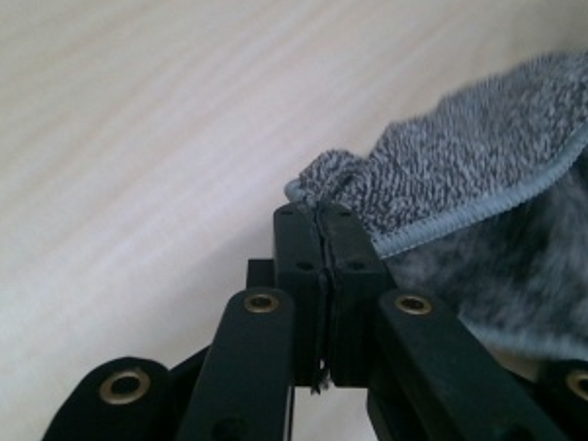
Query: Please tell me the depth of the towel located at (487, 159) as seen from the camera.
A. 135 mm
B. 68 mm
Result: A. 135 mm
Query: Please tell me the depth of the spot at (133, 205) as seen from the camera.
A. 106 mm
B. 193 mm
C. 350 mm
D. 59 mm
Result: B. 193 mm
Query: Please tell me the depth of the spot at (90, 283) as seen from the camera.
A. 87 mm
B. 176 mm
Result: B. 176 mm
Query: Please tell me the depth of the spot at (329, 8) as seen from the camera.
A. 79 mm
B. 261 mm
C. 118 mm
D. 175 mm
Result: B. 261 mm
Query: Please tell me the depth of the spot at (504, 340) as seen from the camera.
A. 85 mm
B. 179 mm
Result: B. 179 mm
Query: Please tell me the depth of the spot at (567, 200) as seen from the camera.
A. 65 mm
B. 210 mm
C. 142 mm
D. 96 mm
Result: B. 210 mm
